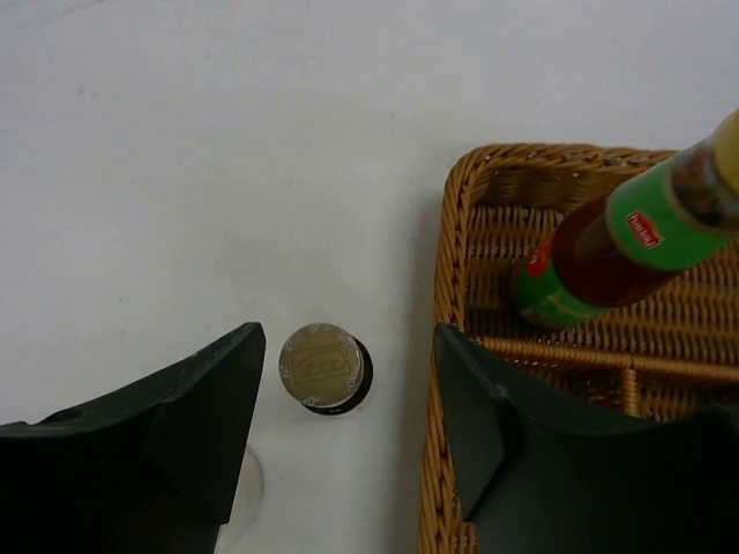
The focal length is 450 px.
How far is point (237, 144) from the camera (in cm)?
34.2
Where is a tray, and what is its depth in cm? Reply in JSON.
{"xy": [512, 181], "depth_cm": 28.7}
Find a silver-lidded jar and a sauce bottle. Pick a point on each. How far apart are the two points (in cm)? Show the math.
Silver-lidded jar: at (325, 362), depth ≈ 14.6 cm
Sauce bottle: at (632, 239), depth ≈ 17.1 cm
Gap in the image plane ≈ 12.3 cm
Depth gap = 17.1 - 14.6 = 2.5 cm
Straight-line distance = √(gap in the image plane² + depth gap²) = √(12.3² + 2.5²) = 12.6 cm
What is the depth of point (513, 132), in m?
0.34
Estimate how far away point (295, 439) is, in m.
0.29
